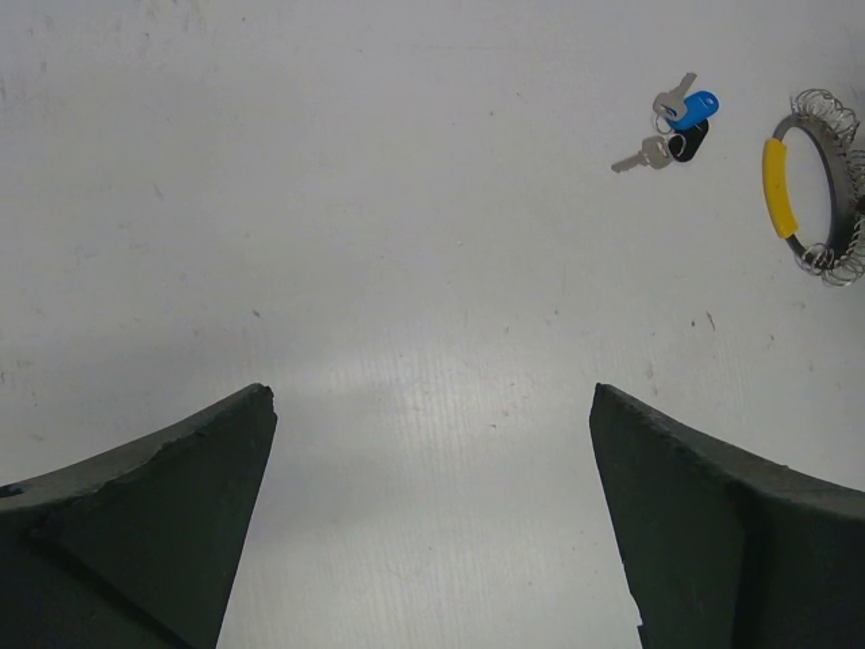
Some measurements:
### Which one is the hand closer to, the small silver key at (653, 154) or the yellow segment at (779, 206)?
The small silver key

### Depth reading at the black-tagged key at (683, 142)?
0.400 m

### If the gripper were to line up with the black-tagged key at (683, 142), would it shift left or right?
Right

